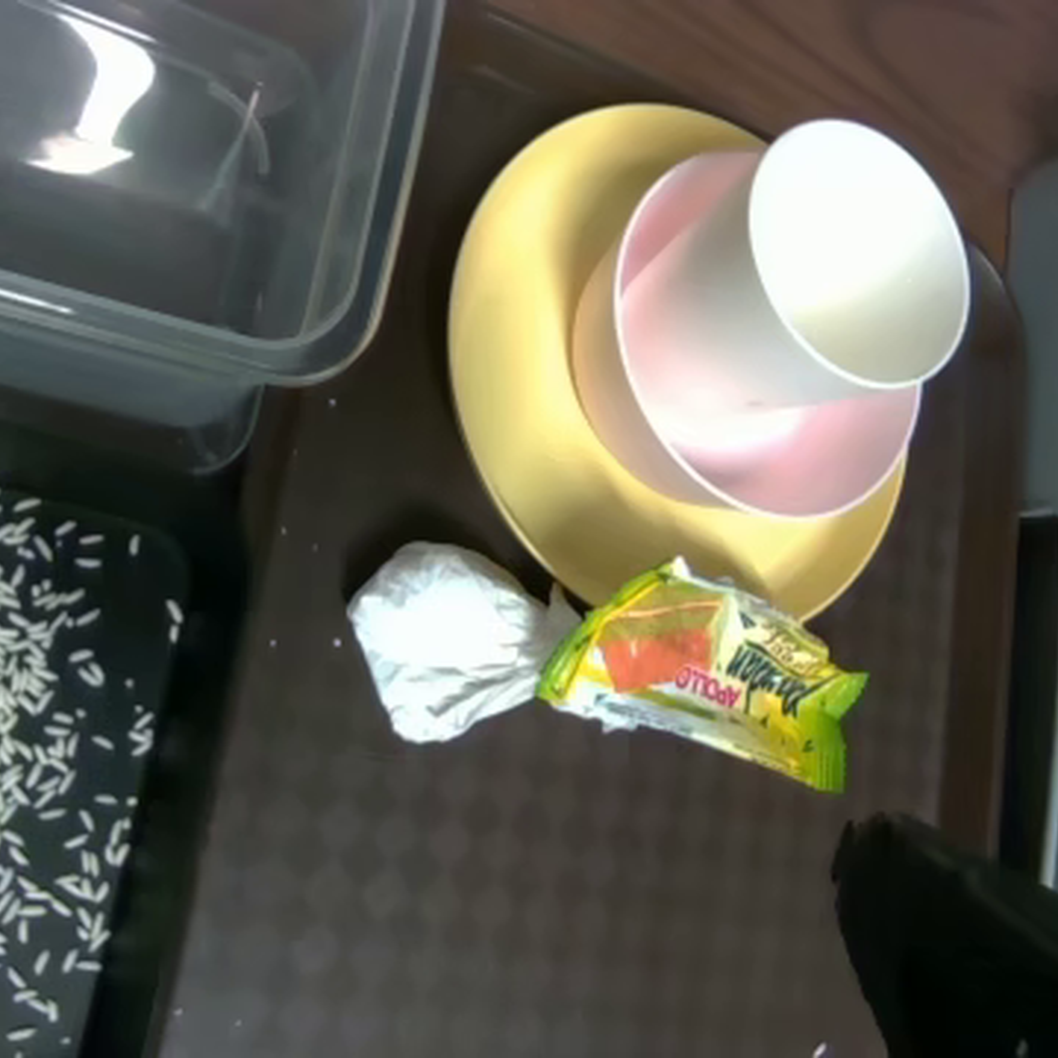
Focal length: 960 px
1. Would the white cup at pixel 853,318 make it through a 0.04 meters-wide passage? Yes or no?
No.
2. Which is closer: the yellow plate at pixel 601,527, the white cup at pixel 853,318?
The white cup.
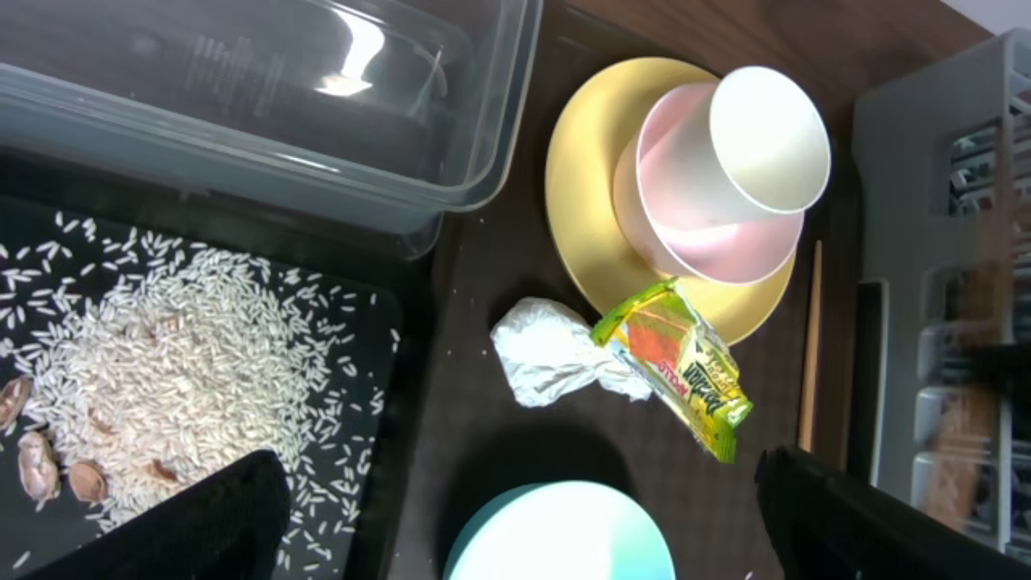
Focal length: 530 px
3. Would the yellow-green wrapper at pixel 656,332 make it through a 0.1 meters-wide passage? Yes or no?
Yes.
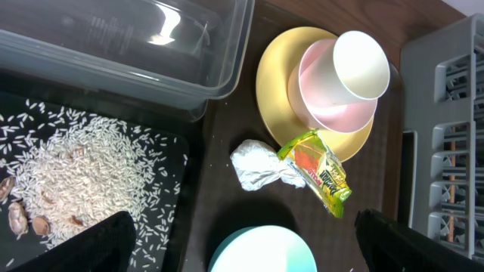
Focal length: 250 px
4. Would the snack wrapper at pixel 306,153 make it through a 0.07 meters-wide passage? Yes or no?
Yes.
